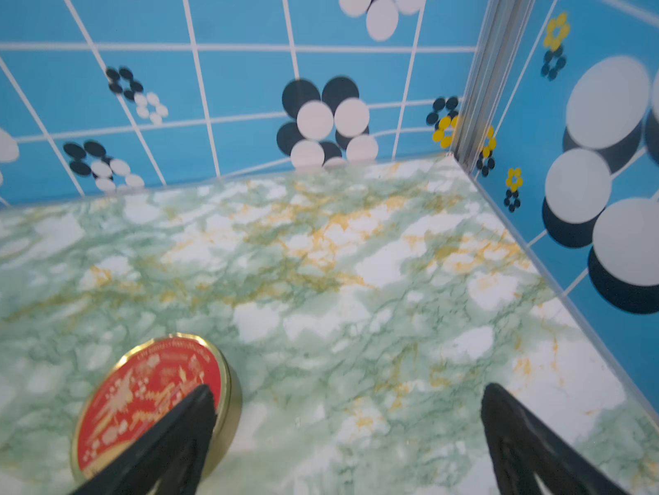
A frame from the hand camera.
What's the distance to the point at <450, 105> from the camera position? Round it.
about 43 cm
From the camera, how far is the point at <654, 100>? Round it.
about 22 cm
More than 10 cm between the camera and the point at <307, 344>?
yes
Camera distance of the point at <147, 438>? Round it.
about 7 cm
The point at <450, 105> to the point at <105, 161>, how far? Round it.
about 53 cm
